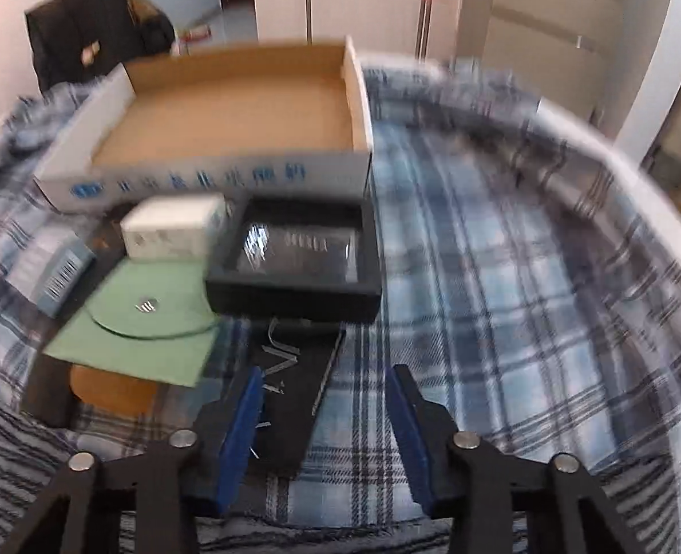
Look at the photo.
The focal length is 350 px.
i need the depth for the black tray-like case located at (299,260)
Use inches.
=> 6.1 inches.
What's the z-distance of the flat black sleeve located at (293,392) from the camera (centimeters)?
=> 13.3 centimeters.
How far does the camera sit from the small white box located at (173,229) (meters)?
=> 0.161 meters.
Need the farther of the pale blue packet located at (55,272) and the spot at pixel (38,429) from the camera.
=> The pale blue packet located at (55,272).
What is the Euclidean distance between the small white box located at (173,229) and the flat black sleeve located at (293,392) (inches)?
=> 3.9 inches.
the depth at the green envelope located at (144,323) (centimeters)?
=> 12.7 centimeters.
